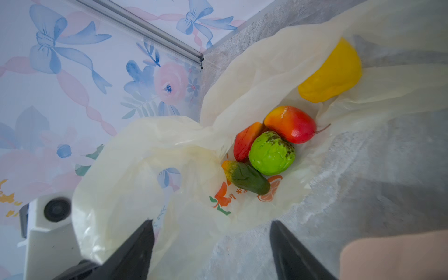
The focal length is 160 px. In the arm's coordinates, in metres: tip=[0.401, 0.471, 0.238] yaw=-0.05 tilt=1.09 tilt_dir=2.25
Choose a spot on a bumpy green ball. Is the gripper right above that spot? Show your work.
Bumpy green ball: pixel (273, 152)
Going straight down, the gripper lands at: (333, 204)
Error right in the image: about -0.050 m
Error up in the image: about 0.071 m
Image right, in the arm's axes = (cos(yaw), sin(yaw)) = (cos(-0.05), sin(-0.05)) = (0.999, -0.050)
Image up, in the arm's axes = (-sin(yaw), cos(yaw)) = (0.050, 0.999)
Move = error right * image right + error up * image up = -0.050 * (0.999, -0.050) + 0.071 * (0.050, 0.999) = (-0.046, 0.073) m
Target = tip + move = (0.401, 0.471) + (-0.046, 0.073) = (0.355, 0.544) m
Distance to move = sqrt((-0.046)^2 + 0.073^2) = 0.086 m
Lined up (within 0.02 m)? 0.086 >= 0.02, so no
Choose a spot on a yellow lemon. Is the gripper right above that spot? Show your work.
Yellow lemon: pixel (338, 75)
Going straight down, the gripper lands at: (333, 204)
Error right in the image: about 0.044 m
Error up in the image: about 0.149 m
Image right, in the arm's axes = (cos(yaw), sin(yaw)) = (cos(-0.05), sin(-0.05)) = (0.999, -0.050)
Image up, in the arm's axes = (-sin(yaw), cos(yaw)) = (0.050, 0.999)
Move = error right * image right + error up * image up = 0.044 * (0.999, -0.050) + 0.149 * (0.050, 0.999) = (0.051, 0.147) m
Target = tip + move = (0.401, 0.471) + (0.051, 0.147) = (0.452, 0.618) m
Distance to move = sqrt(0.051^2 + 0.147^2) = 0.156 m
Lined up (within 0.02 m)? 0.156 >= 0.02, so no
